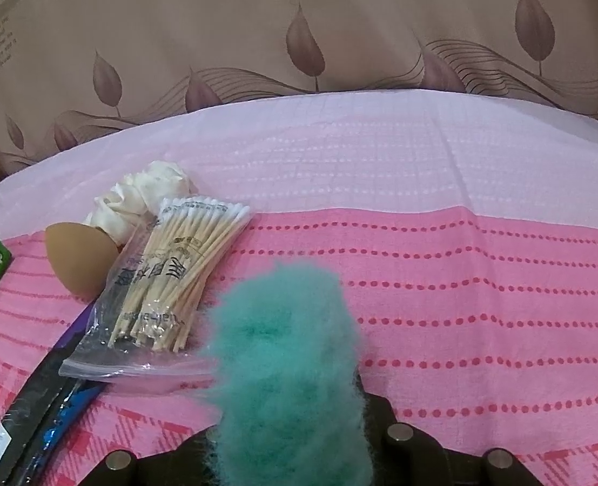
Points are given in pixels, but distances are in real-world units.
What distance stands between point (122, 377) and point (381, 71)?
346mm

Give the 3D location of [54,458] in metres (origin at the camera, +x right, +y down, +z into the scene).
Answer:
(-0.122, 0.099, 0.103)

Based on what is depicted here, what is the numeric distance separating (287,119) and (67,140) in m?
0.412

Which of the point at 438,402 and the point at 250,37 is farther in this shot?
the point at 250,37

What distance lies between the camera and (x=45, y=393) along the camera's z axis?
0.113 m

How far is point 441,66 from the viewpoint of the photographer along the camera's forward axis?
0.975ft

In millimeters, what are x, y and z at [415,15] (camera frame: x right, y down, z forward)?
(112, -233, 265)

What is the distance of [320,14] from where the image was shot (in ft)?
0.922

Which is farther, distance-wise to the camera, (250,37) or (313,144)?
(250,37)

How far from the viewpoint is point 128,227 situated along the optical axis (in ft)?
0.643

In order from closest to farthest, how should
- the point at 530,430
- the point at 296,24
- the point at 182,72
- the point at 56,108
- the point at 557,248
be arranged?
the point at 530,430
the point at 557,248
the point at 296,24
the point at 182,72
the point at 56,108

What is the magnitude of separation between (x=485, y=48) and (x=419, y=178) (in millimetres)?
214

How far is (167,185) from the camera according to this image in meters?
0.211

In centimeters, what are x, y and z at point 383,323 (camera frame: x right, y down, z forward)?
(3.7, 3.4, 13.8)

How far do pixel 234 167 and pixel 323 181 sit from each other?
3.10 inches

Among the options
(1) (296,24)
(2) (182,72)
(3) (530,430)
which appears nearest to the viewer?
(3) (530,430)

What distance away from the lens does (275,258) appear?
0.579 feet

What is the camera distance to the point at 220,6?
29.2 centimetres

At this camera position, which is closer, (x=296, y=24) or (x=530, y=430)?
(x=530, y=430)

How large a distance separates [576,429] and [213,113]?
414 mm

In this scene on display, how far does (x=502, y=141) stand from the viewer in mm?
238

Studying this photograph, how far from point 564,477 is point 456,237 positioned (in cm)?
13.0

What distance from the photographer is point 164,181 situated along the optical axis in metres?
0.211
